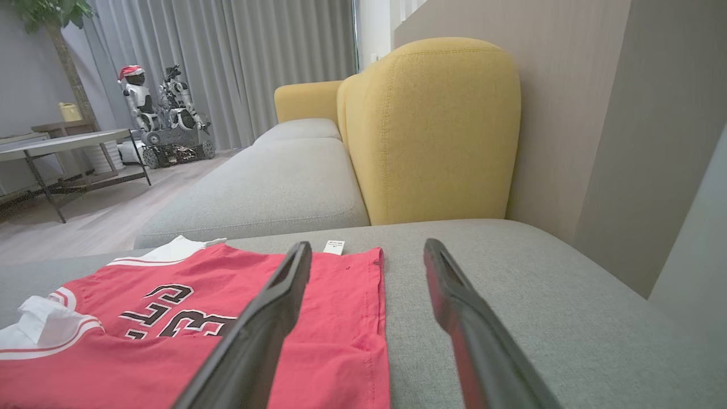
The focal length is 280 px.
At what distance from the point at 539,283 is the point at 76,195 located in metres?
3.006

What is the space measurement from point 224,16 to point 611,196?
3.929 m

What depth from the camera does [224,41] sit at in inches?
121.99

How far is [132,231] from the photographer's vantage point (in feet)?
4.765

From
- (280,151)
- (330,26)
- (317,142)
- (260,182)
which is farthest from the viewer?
(330,26)

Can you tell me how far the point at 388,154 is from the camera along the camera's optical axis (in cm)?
55.9

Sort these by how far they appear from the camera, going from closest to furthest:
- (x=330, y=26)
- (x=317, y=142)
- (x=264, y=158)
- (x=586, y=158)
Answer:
1. (x=586, y=158)
2. (x=264, y=158)
3. (x=317, y=142)
4. (x=330, y=26)

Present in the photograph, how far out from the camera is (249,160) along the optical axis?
3.589 ft

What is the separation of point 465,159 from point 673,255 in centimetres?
46.5

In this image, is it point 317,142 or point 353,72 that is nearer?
point 317,142

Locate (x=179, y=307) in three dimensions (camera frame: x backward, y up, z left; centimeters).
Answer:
(-30.2, -8.7, 20.2)

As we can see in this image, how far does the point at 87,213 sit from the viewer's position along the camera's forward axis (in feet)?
5.812

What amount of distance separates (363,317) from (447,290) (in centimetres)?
21.0

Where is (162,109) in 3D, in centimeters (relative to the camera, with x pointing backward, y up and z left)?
(-299.5, 129.4, 220.4)

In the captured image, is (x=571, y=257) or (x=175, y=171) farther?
(x=175, y=171)

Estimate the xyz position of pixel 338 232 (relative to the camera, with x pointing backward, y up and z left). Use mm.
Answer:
(-493, -8, 44)

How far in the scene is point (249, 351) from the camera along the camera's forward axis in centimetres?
6.7

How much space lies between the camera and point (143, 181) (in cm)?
240.7

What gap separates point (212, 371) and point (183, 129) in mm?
3666

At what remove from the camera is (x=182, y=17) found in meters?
2.950

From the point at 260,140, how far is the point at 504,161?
1.562 meters

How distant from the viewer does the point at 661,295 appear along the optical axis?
22.19 inches

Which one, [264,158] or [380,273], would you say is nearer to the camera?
[380,273]
